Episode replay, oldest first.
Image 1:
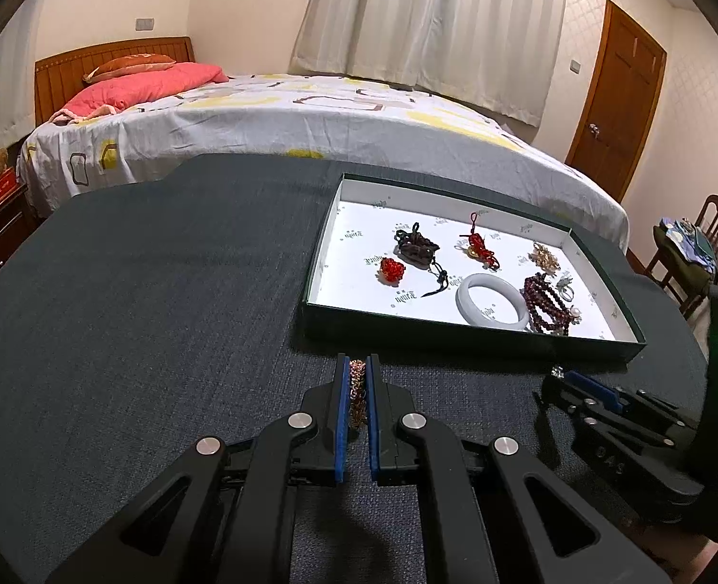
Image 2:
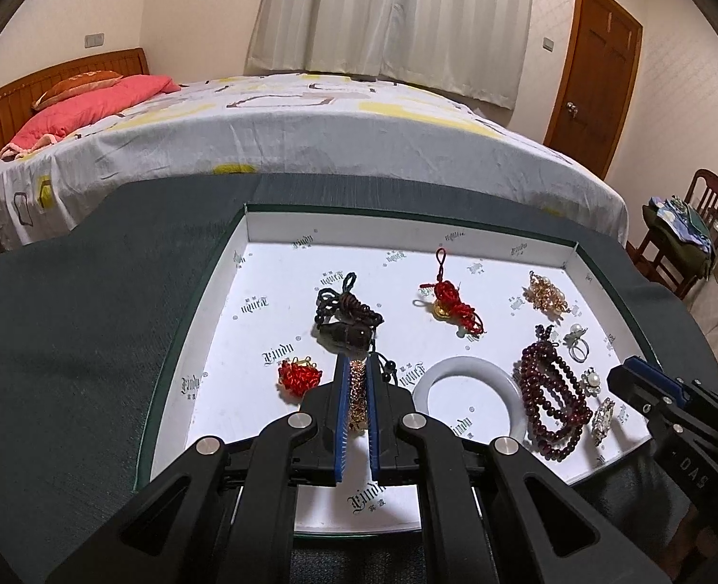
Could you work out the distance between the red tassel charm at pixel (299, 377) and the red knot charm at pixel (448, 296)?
0.109 m

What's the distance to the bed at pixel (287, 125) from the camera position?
0.387 m

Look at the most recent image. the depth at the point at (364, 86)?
1.011 m

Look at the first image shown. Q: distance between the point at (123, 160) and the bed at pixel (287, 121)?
0.444 m

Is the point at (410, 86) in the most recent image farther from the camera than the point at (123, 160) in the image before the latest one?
Yes

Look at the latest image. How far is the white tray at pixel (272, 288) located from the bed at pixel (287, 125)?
0.317 m

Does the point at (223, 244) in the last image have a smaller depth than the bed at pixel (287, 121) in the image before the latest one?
Yes

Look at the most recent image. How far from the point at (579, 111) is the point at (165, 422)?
2.571 m

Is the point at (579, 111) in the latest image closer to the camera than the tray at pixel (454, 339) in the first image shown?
No

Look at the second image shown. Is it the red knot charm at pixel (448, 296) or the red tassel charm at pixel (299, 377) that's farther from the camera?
The red knot charm

